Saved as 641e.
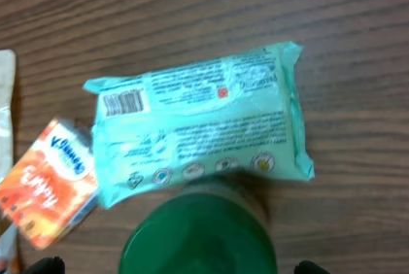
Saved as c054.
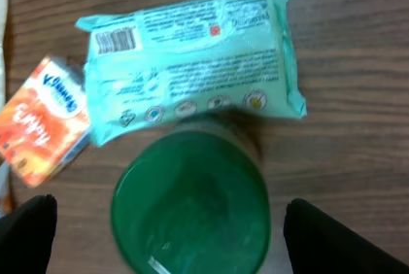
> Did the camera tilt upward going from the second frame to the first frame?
yes
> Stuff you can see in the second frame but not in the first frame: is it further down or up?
down
